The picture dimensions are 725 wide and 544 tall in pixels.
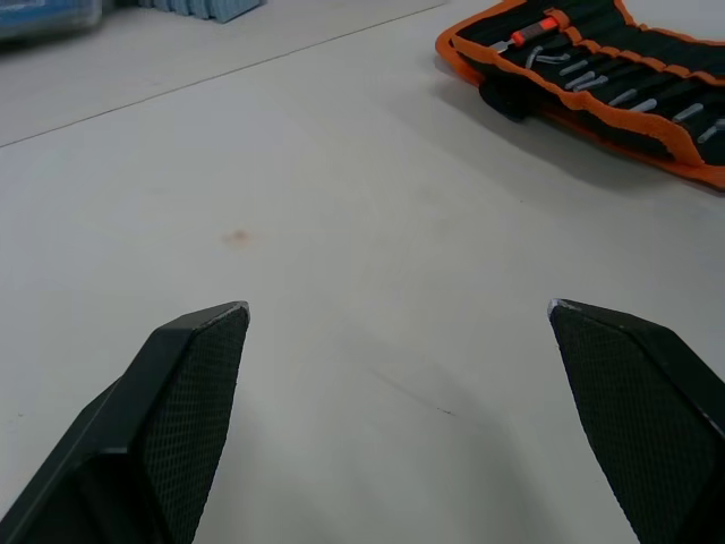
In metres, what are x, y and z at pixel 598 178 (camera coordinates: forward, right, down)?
(0.201, 0.108, -0.042)

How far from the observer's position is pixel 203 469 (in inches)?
2.92

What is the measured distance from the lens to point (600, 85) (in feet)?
0.84

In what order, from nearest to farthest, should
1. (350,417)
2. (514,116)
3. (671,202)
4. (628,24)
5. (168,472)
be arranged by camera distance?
(168,472)
(350,417)
(671,202)
(514,116)
(628,24)

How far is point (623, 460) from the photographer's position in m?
0.07

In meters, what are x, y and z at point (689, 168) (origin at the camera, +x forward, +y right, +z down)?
(0.204, 0.152, -0.047)

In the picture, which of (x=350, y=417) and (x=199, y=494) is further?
(x=350, y=417)

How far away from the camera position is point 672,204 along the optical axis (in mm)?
189

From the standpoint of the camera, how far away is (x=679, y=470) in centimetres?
6.2

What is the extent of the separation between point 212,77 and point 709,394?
0.985ft

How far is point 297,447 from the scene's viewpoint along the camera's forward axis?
119mm

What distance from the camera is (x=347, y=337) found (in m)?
0.15

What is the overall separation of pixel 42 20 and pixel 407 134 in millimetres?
282

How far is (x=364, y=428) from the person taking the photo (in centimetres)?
12.5

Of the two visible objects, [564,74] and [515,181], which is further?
[564,74]

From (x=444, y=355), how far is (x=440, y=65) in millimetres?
210

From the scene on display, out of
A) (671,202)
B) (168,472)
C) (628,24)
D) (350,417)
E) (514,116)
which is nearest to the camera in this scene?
(168,472)

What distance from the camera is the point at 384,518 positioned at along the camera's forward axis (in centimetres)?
11.0

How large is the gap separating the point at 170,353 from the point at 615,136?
0.23 m

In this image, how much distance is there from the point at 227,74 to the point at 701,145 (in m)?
0.27

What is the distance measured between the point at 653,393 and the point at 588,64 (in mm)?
270

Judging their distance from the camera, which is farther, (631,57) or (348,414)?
(631,57)

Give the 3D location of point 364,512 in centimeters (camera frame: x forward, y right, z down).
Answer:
(11.0, 0.0, 6.1)
